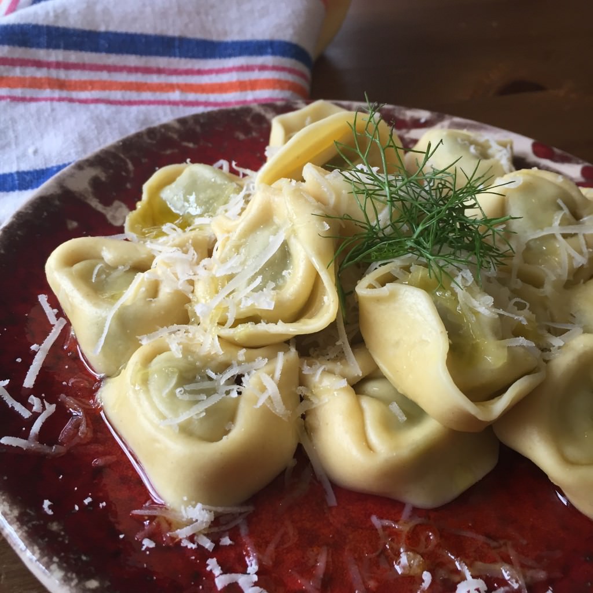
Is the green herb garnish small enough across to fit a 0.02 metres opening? no
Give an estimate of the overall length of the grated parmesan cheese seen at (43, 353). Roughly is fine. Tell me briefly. Lengthwise, the grated parmesan cheese seen at (43, 353) comes in at around 0.02 metres.
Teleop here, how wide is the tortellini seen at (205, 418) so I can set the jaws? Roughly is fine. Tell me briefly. The tortellini seen at (205, 418) is roughly 0.04 metres across.
